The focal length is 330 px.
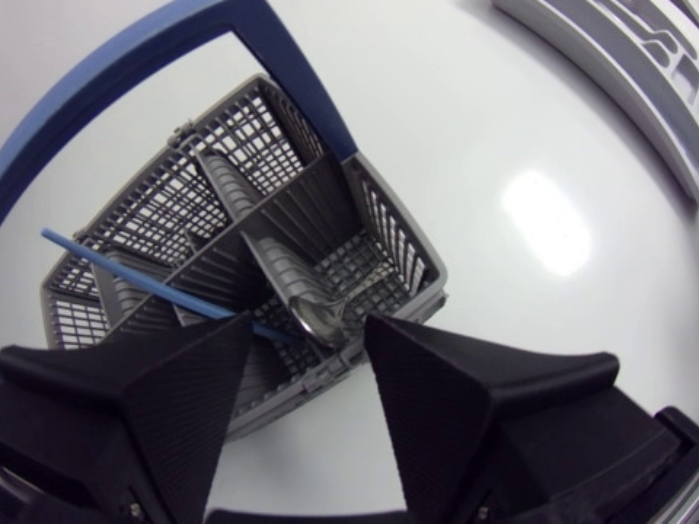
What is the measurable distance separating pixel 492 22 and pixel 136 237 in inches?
16.45

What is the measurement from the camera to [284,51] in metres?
0.075

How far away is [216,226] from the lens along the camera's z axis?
0.232 metres

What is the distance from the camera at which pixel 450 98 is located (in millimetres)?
266

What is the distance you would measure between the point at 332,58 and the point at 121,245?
0.894ft

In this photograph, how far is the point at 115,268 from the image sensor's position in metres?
0.115

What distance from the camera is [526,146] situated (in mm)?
245

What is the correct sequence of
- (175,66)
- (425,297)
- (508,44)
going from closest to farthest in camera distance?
(425,297) < (508,44) < (175,66)

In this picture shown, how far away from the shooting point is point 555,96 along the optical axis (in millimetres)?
248

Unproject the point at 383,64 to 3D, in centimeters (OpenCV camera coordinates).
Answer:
(3.9, -19.5, 28.7)

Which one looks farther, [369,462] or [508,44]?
[508,44]

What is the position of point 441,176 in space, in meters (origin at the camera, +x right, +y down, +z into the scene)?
(0.075, -0.067, 0.252)

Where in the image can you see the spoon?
(316, 312)

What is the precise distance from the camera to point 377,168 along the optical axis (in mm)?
263

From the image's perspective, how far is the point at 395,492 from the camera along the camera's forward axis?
0.671 feet

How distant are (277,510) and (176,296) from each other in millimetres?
206

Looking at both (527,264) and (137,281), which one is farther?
(527,264)

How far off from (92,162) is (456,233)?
0.463 meters
